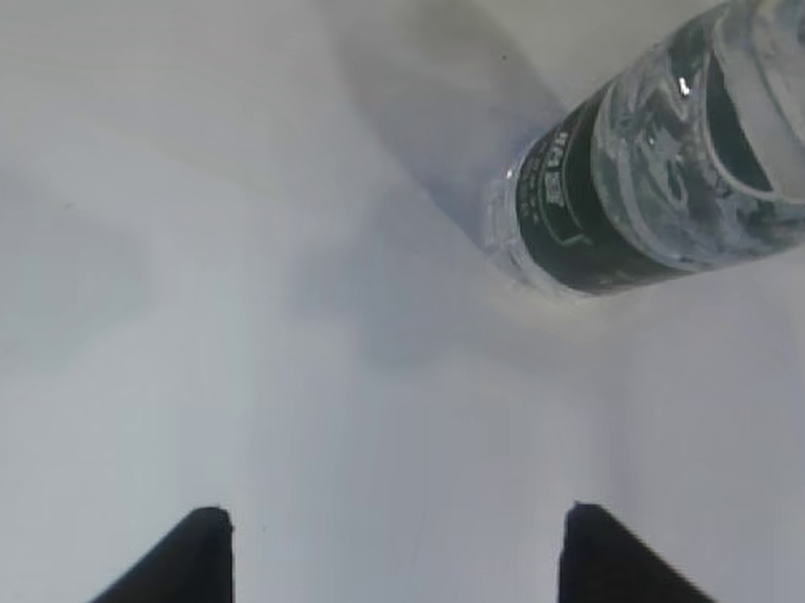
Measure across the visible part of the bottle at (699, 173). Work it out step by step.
Physical size ~ 5.5 cm
Opposite edges: (669, 38), (720, 266)
Apparent size = sqrt((720 - 669)**2 + (266 - 38)**2) = 234 px
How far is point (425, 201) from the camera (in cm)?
28.0
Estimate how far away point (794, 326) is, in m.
0.309
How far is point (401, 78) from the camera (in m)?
0.281
